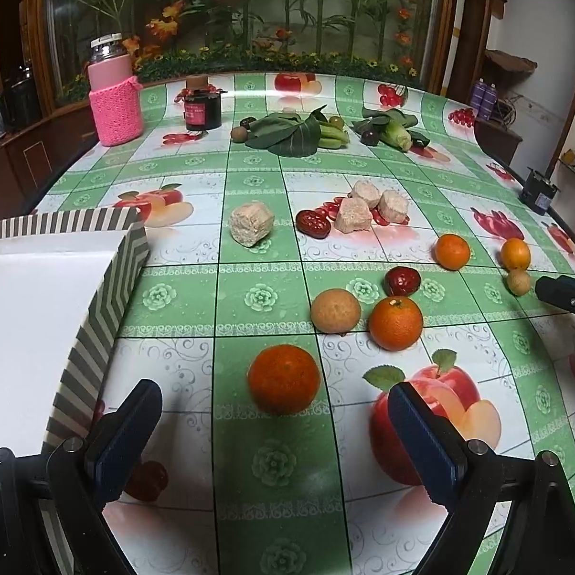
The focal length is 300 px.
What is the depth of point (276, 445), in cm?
12.8
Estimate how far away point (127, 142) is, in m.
0.367
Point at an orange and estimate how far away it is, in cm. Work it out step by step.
Location: (284, 379)
Endpoints: (250, 390), (318, 369)
Apparent size = sqrt((318 - 250)**2 + (390 - 369)**2) = 71 px
True size ~ 3.2 cm
Depth = focal length * true size / apparent size = 300 * 3.2 / 71 = 13.5 cm
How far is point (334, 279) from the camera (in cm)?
19.8
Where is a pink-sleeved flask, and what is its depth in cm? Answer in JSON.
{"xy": [114, 99], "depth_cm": 29.9}
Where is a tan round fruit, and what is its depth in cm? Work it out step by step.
Location: (335, 311)
Endpoints: (310, 311), (361, 311)
Apparent size = 361 - 310 = 51 px
True size ~ 2.9 cm
Depth = focal length * true size / apparent size = 300 * 2.9 / 51 = 17.1 cm
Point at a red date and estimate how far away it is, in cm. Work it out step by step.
Location: (313, 224)
Endpoints: (295, 216), (329, 232)
Apparent size = sqrt((329 - 295)**2 + (232 - 216)**2) = 38 px
True size ~ 2.9 cm
Depth = focal length * true size / apparent size = 300 * 2.9 / 38 = 22.9 cm
